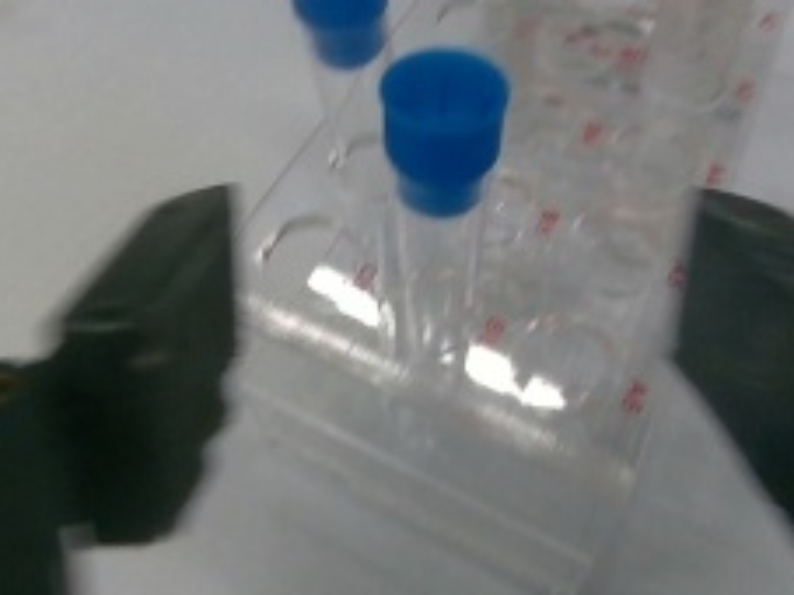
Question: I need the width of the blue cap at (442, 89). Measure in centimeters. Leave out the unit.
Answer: 1.4

